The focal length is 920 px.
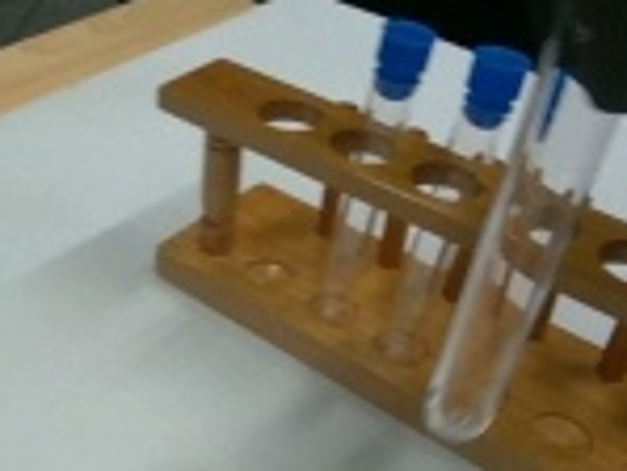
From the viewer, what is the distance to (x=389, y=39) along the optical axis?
273 mm

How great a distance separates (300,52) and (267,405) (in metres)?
0.289

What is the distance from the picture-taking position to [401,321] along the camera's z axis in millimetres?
327

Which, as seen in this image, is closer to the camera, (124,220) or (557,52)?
(557,52)

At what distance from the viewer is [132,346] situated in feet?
1.095

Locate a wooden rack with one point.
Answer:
(574,447)

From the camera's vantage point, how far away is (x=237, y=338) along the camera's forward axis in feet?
1.130

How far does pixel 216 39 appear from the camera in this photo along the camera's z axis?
558 millimetres

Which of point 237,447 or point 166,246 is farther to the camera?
point 166,246

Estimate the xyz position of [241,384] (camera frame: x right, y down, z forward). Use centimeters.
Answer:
(-2.6, 5.3, 32.4)

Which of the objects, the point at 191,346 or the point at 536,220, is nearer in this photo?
the point at 536,220

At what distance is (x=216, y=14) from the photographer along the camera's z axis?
633 mm

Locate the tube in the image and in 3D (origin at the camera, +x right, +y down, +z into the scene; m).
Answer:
[519, 271], at (0.035, 0.006, 0.163)

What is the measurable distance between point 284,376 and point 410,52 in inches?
4.92

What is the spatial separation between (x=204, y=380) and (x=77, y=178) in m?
0.143

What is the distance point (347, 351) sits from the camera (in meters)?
0.325

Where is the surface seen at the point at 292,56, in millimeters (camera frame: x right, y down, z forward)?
(-14, -105, 545)

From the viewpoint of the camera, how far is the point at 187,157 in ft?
1.459

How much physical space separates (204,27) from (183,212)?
0.245 m
